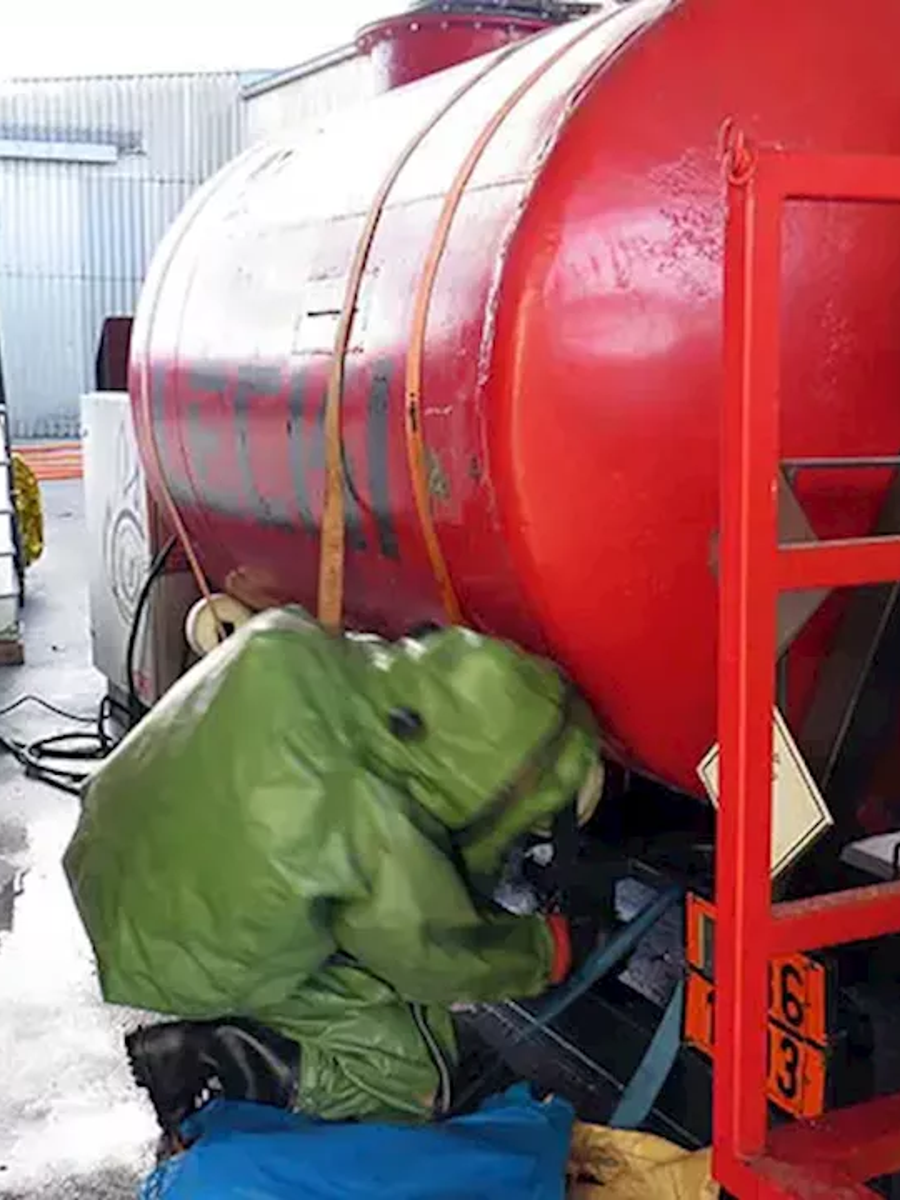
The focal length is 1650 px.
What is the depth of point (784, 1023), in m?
1.98
